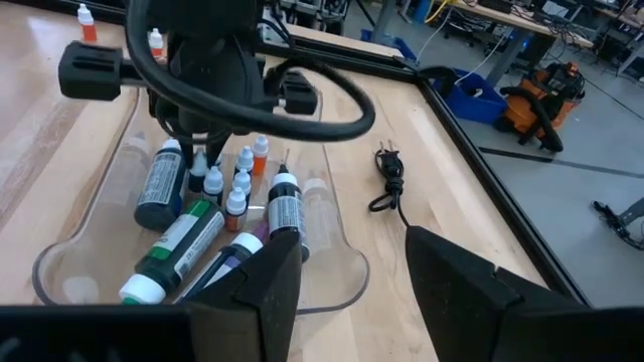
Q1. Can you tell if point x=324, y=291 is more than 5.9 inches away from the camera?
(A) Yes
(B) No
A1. A

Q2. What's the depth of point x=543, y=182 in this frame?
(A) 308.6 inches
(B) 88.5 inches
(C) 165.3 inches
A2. B

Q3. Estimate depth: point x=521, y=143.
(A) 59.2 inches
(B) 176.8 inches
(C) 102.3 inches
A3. C

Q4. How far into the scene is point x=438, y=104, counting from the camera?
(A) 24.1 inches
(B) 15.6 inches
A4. A

